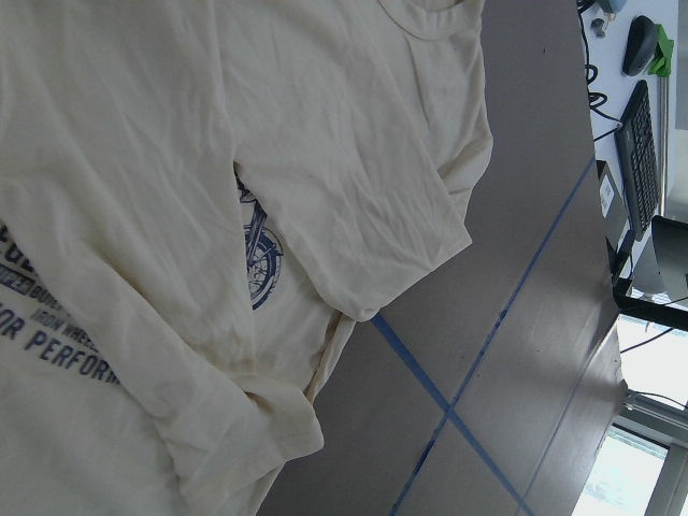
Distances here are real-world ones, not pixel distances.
| distance between pixel (x=165, y=296) and pixel (x=278, y=166) | 9.6 cm |
| pixel (x=515, y=286) z-depth | 58.8 cm |
| pixel (x=526, y=224) depth (from camera) | 56.7 cm |
| farther object (pixel (x=462, y=497) | pixel (x=165, y=296)) | Pixel (x=462, y=497) |
| more distant: pixel (x=14, y=157) or pixel (x=278, y=166) | Pixel (x=278, y=166) |
| distance between pixel (x=526, y=224) and pixel (x=515, y=286) | 7.5 cm |
| pixel (x=462, y=497) to pixel (x=110, y=167) dist | 58.7 cm |
| depth to pixel (x=110, y=167) | 22.4 cm |
